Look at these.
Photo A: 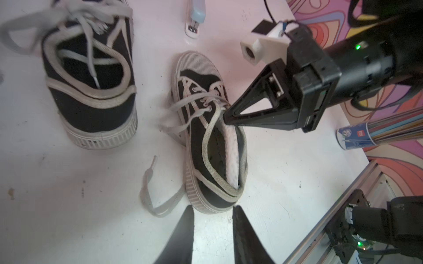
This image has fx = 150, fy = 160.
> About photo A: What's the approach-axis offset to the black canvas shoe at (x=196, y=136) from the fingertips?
Roughly 0.097 m.
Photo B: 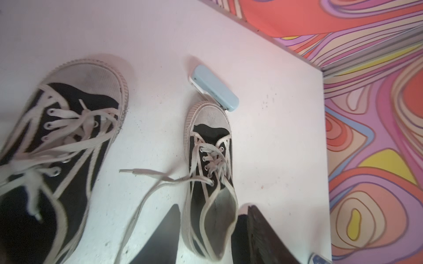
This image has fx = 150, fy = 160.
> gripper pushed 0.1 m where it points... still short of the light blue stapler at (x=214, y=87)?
Yes.
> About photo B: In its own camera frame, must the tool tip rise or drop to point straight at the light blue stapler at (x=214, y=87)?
Up.
